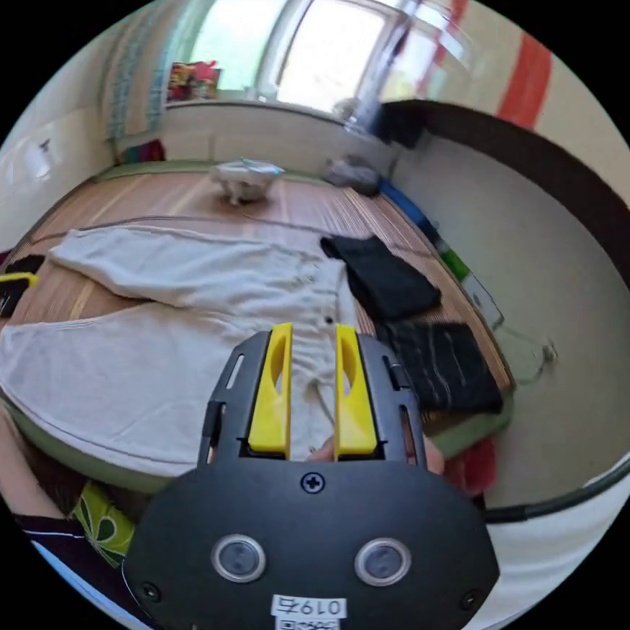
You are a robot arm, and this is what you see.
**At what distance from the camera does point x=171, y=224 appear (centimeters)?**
68.2

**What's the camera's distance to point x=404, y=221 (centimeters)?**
139.2

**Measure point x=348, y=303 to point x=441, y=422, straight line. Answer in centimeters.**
46.2

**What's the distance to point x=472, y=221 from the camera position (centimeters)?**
111.3

